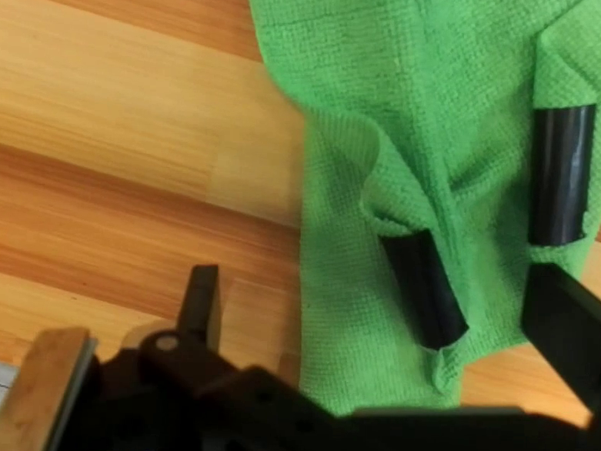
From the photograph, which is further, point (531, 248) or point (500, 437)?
point (531, 248)

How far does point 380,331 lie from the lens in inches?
8.60

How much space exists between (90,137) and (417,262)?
0.446 ft

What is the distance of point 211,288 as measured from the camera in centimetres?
14.0

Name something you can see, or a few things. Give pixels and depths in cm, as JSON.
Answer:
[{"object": "cloth", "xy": [349, 44], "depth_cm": 18.7}]

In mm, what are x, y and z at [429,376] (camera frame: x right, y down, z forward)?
(51, 60, 225)

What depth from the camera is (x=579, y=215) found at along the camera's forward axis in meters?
0.197

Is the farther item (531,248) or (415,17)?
(531,248)

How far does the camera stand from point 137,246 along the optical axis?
242mm

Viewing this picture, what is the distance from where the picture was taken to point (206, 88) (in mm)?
214

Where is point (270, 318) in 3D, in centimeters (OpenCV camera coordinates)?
(-1.4, 4.1, 25.2)

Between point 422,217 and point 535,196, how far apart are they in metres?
0.042

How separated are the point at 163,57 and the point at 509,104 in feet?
0.416

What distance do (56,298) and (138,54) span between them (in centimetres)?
11.8

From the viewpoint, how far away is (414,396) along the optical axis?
0.230 metres

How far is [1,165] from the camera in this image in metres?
0.229

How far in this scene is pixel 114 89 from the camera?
215 millimetres

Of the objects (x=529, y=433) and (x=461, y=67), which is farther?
(x=461, y=67)
